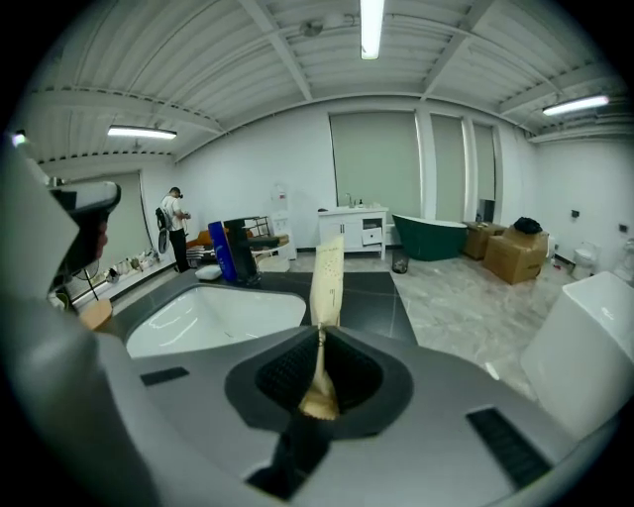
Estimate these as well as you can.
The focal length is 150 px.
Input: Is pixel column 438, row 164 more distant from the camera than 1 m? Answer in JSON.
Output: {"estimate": true}
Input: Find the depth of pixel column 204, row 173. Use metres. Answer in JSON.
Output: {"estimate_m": 2.85}
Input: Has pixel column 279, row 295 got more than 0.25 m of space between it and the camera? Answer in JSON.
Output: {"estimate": true}
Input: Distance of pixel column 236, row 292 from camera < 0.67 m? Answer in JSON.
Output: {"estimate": true}
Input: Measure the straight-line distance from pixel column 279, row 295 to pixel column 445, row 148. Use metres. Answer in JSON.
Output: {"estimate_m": 3.53}
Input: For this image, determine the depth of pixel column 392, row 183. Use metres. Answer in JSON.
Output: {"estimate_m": 2.42}
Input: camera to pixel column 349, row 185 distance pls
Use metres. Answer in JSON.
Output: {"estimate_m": 2.56}
